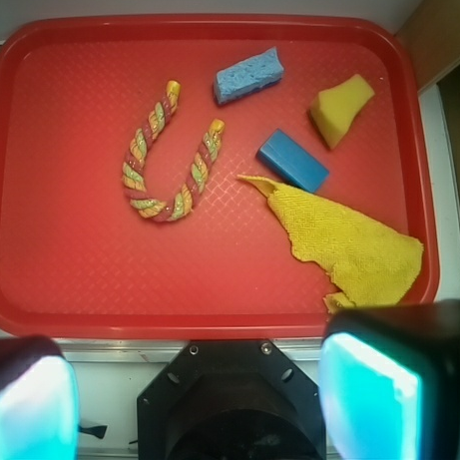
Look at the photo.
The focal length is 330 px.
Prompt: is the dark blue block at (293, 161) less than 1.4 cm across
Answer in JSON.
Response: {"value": false}

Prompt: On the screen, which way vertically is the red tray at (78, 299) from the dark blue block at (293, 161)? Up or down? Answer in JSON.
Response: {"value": "down"}

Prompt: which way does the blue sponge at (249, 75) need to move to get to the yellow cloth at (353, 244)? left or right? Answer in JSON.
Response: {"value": "right"}

